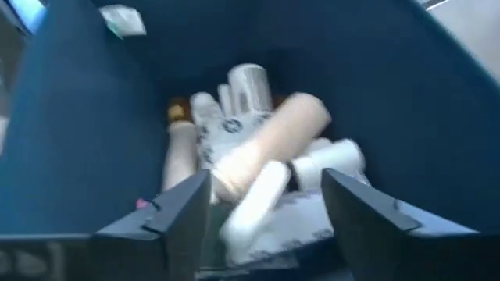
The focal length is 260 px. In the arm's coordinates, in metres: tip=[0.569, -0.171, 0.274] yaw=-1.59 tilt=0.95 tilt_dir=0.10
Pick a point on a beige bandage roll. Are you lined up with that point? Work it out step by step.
Beige bandage roll: at (273, 140)
Spot straight below the gripper: (287, 249)
Offset right in the picture ≈ -0.006 m
Offset up in the picture ≈ 0.108 m
Picture right, in the arm's axes = (cos(yaw), sin(yaw)) = (cos(-1.59), sin(-1.59)) = (-0.019, -1.000)
Picture up, in the arm's axes = (-sin(yaw), cos(yaw)) = (1.000, -0.019)
Move = offset right * picture right + offset up * picture up = -0.006 * (-0.019, -1.000) + 0.108 * (1.000, -0.019) = (0.108, 0.004) m
New position = tip + move = (0.569, -0.171) + (0.108, 0.004) = (0.677, -0.167) m
Length of the move = sqrt(0.108^2 + 0.004^2) = 0.108 m
Lined up (within 0.02 m)? 0.108 >= 0.02, so no
